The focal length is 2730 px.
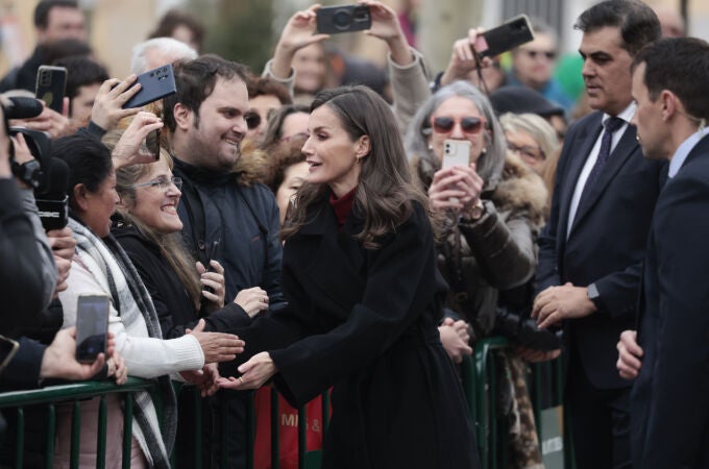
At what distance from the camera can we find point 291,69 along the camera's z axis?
1580 cm

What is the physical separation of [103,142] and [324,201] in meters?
0.93

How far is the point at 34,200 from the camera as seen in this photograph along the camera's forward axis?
7992 millimetres

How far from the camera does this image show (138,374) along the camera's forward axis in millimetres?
9516

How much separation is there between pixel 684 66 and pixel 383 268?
1.40 m

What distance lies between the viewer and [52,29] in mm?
19094

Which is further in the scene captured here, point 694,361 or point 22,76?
point 22,76

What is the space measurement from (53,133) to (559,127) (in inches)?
290

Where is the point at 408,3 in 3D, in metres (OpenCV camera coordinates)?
(0.62, -2.65, 31.28)

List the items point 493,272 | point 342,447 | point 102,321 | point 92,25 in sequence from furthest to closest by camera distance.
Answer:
point 92,25 > point 493,272 > point 342,447 > point 102,321

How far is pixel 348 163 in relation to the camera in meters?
10.3

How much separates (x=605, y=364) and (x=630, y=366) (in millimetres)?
1525

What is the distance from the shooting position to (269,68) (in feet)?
51.8

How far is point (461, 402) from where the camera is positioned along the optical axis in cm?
1021

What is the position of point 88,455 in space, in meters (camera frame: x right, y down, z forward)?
(-0.92, 0.76, 9.39)

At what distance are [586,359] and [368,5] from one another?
12.1 feet

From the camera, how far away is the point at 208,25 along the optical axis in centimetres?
6103

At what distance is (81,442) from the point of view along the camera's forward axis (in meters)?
9.39

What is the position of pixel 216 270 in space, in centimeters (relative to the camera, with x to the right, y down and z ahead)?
(-55, 14, 1078)

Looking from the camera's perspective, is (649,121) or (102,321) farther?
(649,121)

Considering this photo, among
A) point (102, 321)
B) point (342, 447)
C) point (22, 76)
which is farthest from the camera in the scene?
point (22, 76)

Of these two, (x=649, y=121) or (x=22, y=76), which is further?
(x=22, y=76)

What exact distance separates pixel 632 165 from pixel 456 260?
4.56ft
